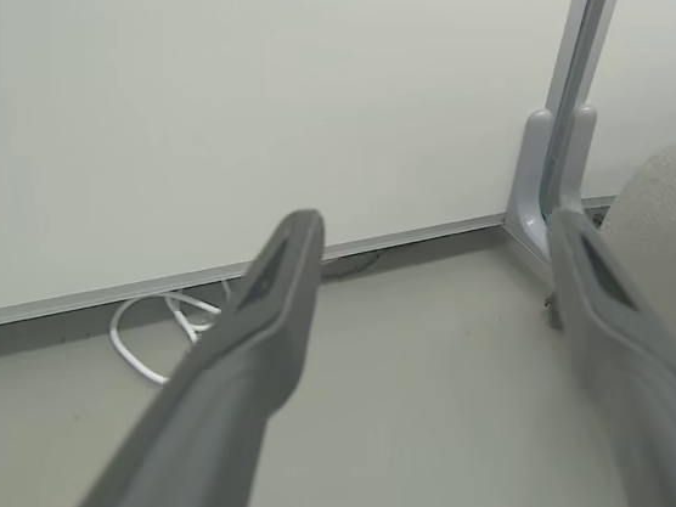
the point at [79, 281] camera range: 66.9 centimetres
the point at [585, 466]-to-point at [411, 232] depth gap: 18.4 centimetres
the point at [561, 23] observed depth: 66.4 centimetres
farther of the point at [151, 150] and the point at [348, 196]: the point at [348, 196]
